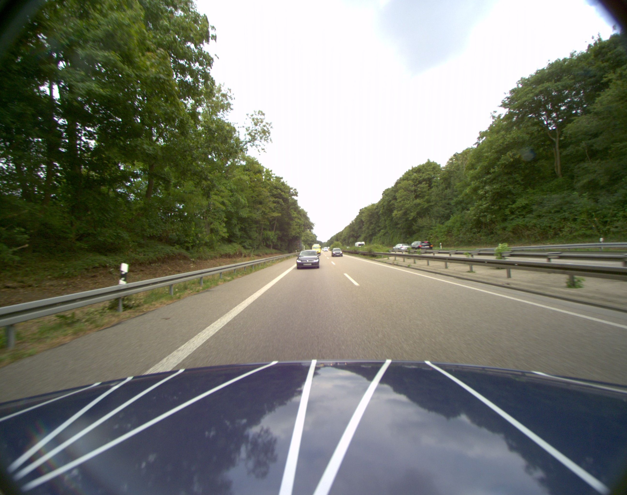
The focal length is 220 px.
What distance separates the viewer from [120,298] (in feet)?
18.4

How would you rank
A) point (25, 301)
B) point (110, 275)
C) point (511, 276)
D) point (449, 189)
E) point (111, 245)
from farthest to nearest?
1. point (449, 189)
2. point (111, 245)
3. point (110, 275)
4. point (511, 276)
5. point (25, 301)

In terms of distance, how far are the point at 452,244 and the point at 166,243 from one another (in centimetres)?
4164

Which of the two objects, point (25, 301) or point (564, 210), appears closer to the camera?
point (25, 301)

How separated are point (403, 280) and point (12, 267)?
14529 mm

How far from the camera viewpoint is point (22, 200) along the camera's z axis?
8659 mm

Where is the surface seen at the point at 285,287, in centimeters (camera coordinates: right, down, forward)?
(-127, 162, 963)

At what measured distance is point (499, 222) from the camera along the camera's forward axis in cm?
3044

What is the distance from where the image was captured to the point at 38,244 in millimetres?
8892

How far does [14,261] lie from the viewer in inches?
257

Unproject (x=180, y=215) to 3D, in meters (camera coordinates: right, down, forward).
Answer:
(-9.92, -2.54, 16.28)

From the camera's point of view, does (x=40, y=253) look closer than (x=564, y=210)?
Yes

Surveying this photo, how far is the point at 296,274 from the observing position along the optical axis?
13.9 meters

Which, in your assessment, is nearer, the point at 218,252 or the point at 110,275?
the point at 110,275

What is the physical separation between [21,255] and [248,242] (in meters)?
21.0

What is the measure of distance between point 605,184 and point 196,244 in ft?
119

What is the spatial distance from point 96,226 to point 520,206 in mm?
38657

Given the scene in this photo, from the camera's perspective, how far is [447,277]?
34.5 feet

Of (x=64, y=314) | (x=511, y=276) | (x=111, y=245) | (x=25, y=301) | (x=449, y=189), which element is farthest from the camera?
(x=449, y=189)

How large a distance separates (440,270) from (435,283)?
12.4ft

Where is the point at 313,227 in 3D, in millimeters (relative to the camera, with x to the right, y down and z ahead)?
(-411, -7690, 75307)

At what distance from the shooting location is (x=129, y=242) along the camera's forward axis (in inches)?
429

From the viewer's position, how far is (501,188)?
2739cm
